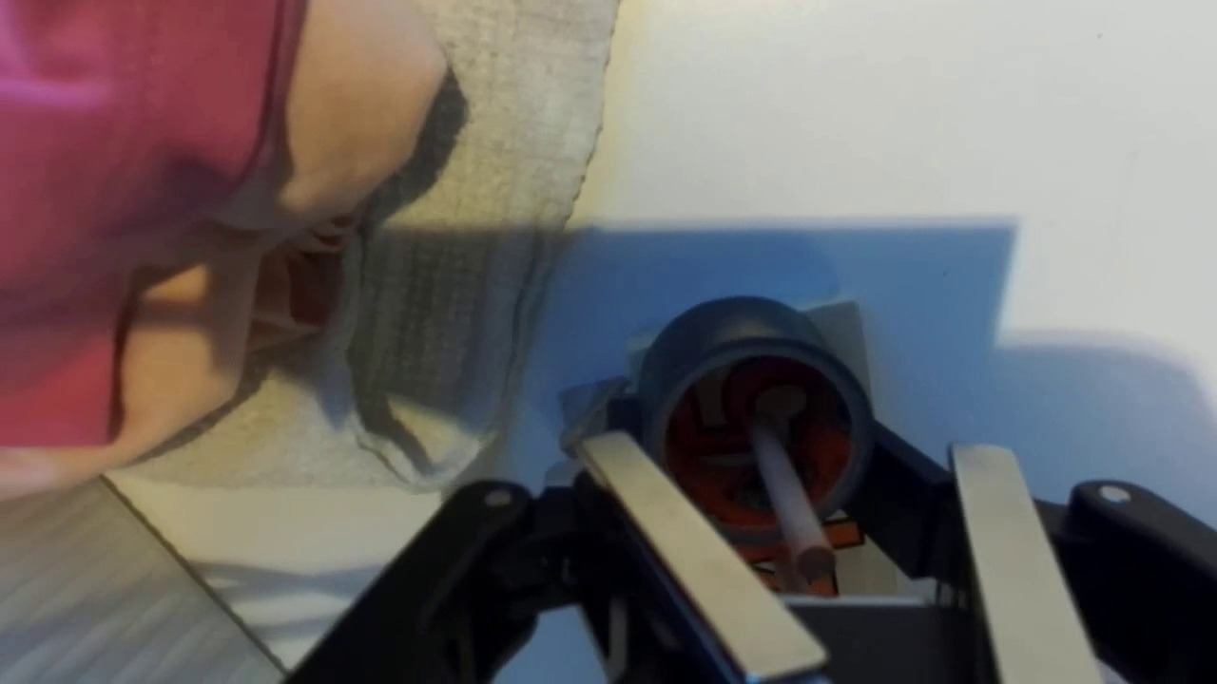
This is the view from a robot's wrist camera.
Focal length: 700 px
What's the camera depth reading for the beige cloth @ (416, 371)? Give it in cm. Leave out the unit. 17.4
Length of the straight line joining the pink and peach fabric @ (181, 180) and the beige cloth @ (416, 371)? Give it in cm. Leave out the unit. 7.7
